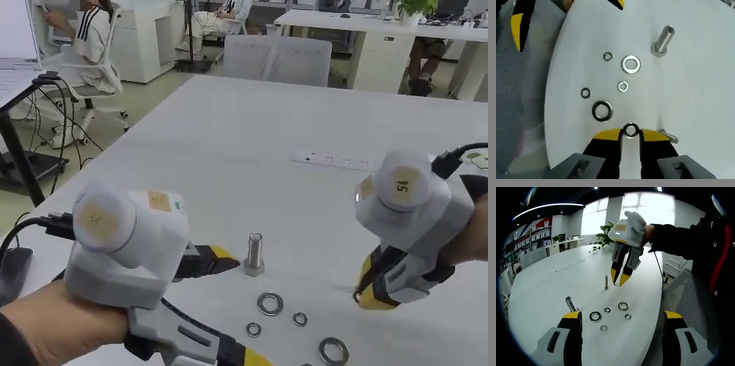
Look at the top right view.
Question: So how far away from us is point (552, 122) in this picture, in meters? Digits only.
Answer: 0.189

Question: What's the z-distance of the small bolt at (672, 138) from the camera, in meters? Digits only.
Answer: 0.124

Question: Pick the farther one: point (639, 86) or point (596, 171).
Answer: point (639, 86)

